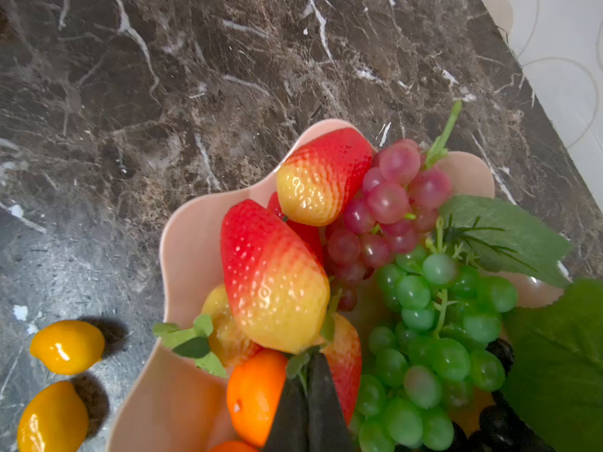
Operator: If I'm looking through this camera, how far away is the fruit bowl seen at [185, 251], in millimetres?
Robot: 131mm.
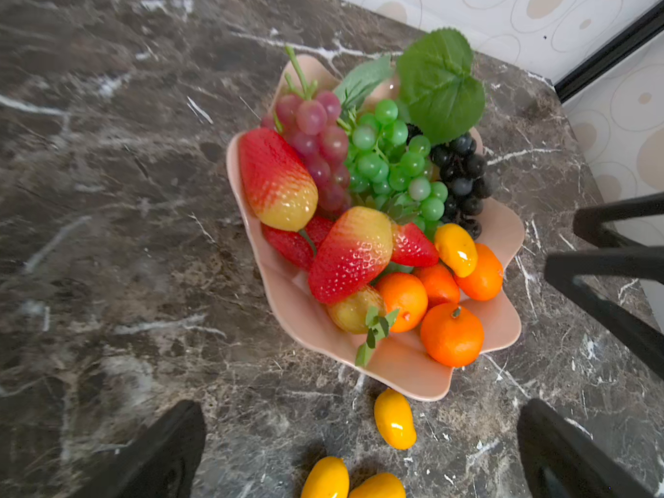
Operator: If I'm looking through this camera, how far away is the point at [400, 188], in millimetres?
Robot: 263mm.
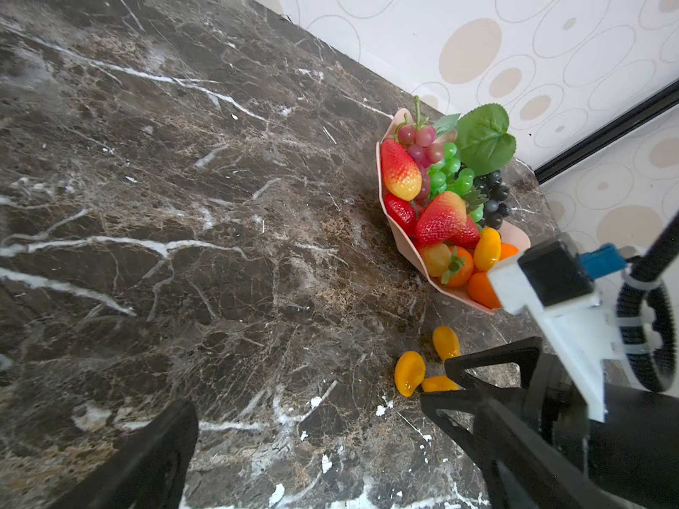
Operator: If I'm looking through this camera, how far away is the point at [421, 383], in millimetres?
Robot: 277mm.
